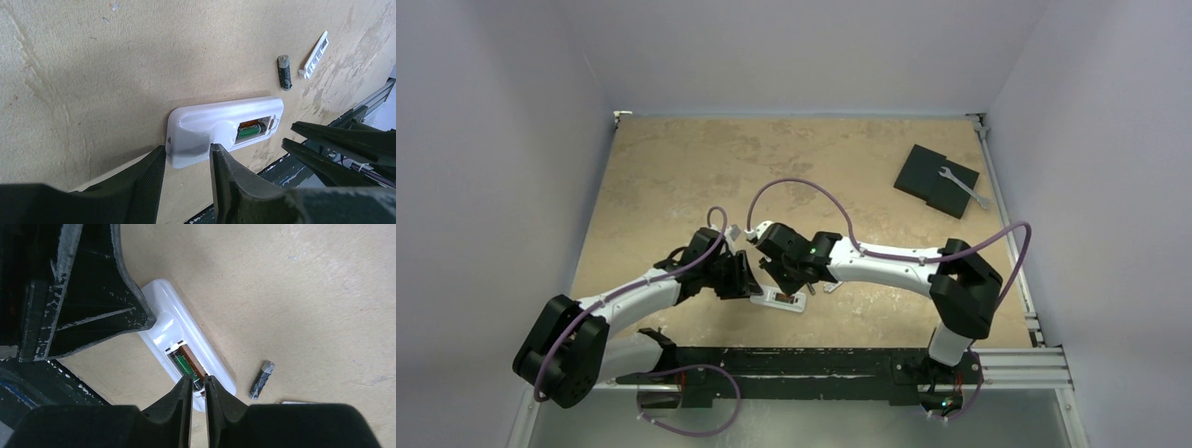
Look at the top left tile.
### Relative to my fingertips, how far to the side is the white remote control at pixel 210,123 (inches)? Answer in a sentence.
Laterally, the white remote control at pixel 210,123 lies away from the gripper tips by 0.6 inches to the right.

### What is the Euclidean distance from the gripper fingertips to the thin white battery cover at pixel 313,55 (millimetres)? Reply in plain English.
Straight-line range from the fingertips to the thin white battery cover at pixel 313,55: 184 millimetres.

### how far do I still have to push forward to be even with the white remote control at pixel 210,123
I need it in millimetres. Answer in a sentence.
The axial distance from the jaws to the white remote control at pixel 210,123 is 14 millimetres.

